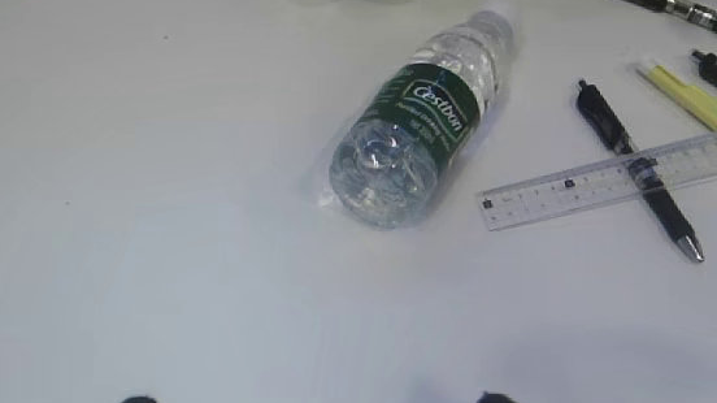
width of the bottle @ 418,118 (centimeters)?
6.3 centimeters
